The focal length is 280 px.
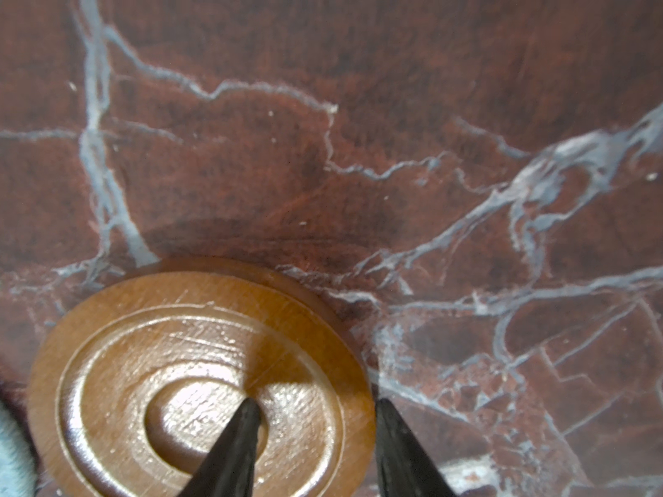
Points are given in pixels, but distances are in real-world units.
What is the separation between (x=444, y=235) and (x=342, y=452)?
0.237ft

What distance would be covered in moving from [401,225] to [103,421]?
110 mm

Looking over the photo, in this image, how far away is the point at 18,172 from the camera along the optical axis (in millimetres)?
70

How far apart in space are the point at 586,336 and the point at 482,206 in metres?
0.061

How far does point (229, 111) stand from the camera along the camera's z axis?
0.235ft

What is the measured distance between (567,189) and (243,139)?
0.305ft

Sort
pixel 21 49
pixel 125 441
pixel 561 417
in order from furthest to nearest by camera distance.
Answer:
1. pixel 561 417
2. pixel 125 441
3. pixel 21 49

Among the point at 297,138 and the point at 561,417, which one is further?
the point at 561,417

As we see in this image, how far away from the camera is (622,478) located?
0.125 metres

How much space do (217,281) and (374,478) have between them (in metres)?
0.100

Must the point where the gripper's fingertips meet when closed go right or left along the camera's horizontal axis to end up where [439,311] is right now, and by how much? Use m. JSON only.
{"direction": "right", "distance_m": 0.043}

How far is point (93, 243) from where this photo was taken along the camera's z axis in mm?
77

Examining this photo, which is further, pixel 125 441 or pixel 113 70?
pixel 125 441

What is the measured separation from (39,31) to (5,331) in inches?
3.31

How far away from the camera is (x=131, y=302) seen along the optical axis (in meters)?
0.073

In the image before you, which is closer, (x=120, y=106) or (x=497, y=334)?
(x=120, y=106)

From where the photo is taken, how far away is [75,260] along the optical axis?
0.078 metres

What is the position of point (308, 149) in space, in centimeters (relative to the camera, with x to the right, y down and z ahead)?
(-0.6, -2.5, 7.6)

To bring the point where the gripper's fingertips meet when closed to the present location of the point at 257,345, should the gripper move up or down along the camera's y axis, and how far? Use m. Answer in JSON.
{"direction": "up", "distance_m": 0.025}

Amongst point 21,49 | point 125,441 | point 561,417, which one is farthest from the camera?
point 561,417

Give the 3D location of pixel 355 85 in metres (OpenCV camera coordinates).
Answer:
(0.006, -0.039, 0.073)

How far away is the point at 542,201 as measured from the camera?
87 mm

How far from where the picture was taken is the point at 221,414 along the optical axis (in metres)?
0.088

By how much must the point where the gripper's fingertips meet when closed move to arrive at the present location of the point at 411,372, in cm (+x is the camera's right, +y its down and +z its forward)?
(3.6, -1.0, 0.6)

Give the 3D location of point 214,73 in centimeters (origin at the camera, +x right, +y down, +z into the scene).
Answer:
(-3.0, -4.1, 6.9)

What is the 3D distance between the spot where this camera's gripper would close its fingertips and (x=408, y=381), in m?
0.036

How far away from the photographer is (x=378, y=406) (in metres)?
0.089
